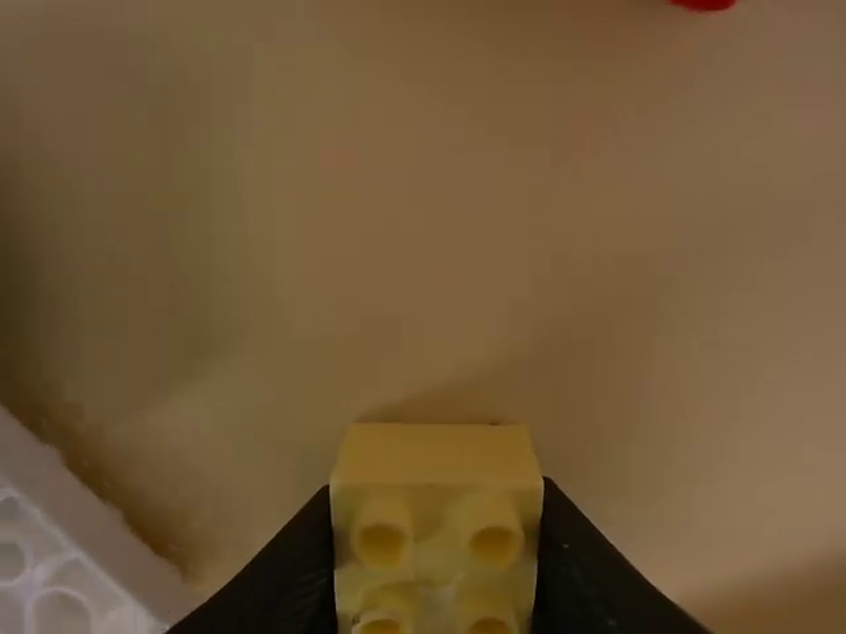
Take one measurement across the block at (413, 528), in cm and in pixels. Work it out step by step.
True span ≈ 3.1 cm
Edges: (333, 528), (537, 528)
Span in pixels = 537 - 333 = 204 px
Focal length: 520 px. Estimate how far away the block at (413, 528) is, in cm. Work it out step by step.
Distance = focal length · true span / span in pixels = 520 · 3.1 / 204 = 7.9 cm
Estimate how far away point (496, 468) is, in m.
0.080
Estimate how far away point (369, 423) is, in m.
0.096
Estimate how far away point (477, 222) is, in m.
0.086
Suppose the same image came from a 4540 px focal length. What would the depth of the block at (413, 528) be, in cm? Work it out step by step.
Distance = focal length · true span / span in pixels = 4540 · 3.1 / 204 = 69.0 cm
